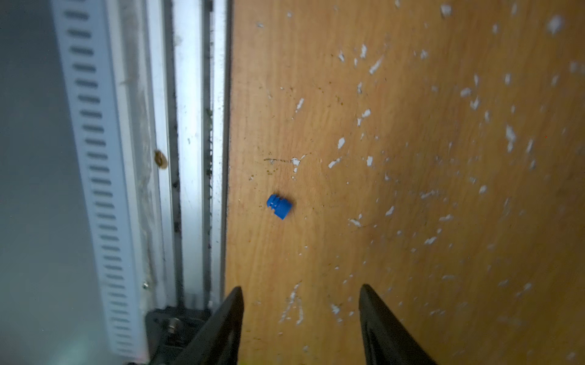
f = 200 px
Does the TCP fall short of the blue stopper at (277, 203) after 0.2 metres along its heading? (yes/no)
Answer: no
With respect to the gripper, is the blue stopper at (277, 203) located on the left or on the right?
Answer: left
